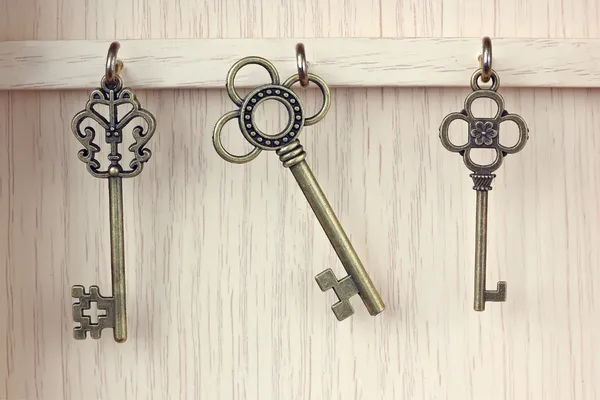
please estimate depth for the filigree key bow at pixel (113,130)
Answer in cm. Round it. around 28 cm
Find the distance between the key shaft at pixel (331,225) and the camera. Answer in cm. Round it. around 28 cm
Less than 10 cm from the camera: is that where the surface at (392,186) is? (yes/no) no
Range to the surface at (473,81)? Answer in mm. around 280 mm
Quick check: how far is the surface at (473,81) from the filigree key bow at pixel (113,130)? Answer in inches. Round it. around 4 in
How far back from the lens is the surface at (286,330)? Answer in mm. around 295 mm
